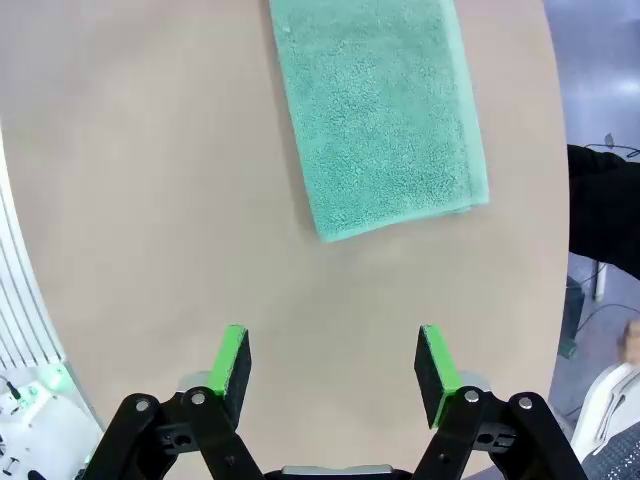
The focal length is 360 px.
**What's the range from the camera to point (451, 220), in centimeters?**
around 34.0 cm

**If you stretched a string from point (45, 196) straight to point (227, 350), how long would it be, in centimeters?**
around 28.2 cm

**I want the one farther from the camera, point (431, 208) or point (609, 101).**
point (609, 101)

